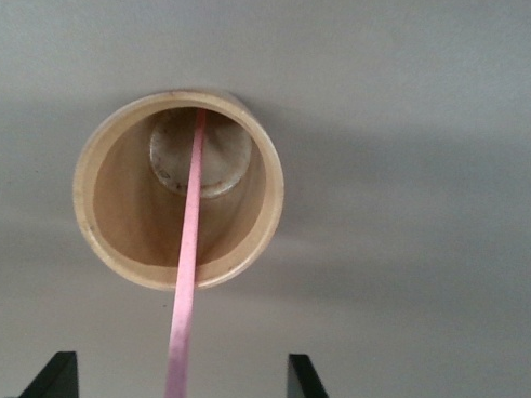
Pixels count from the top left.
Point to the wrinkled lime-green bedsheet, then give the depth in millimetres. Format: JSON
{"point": null, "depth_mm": null}
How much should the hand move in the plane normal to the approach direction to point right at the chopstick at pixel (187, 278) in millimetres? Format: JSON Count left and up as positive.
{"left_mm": 0, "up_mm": 34}
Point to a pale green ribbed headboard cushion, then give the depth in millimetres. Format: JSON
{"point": null, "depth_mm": null}
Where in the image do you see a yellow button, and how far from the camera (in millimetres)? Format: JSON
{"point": null, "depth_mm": null}
